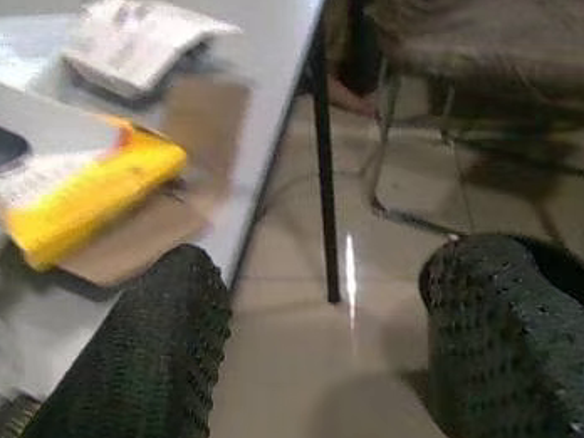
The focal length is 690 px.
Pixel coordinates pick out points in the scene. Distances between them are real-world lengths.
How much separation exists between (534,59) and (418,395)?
1.870ft

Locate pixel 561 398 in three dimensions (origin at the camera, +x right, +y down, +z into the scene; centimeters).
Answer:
(2.5, 1.7, 6.4)

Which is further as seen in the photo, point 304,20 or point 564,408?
point 304,20

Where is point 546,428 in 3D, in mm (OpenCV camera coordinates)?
(24, 20, 65)

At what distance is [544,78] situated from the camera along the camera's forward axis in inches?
43.26

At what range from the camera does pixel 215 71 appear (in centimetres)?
55.4

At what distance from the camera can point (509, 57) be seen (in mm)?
1133

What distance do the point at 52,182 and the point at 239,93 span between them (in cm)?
12.1

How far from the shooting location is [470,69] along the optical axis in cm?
116.6

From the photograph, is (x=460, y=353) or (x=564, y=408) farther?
(x=460, y=353)

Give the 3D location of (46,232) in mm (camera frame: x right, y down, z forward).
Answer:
(-113, 6, 309)

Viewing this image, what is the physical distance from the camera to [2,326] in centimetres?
28.0

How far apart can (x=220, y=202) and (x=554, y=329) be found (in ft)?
1.031

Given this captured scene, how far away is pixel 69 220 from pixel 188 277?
0.250 m

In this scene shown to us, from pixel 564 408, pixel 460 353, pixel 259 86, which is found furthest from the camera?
pixel 259 86

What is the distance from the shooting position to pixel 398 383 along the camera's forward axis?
1.092 metres

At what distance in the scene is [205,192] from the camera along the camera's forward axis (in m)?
0.382

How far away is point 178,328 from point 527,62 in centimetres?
114.5

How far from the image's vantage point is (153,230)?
1.128 feet

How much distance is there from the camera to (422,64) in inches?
47.85

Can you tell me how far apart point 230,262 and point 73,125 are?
0.128 meters

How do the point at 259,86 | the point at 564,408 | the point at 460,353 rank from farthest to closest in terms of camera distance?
the point at 259,86 > the point at 460,353 > the point at 564,408

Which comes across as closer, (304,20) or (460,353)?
(460,353)
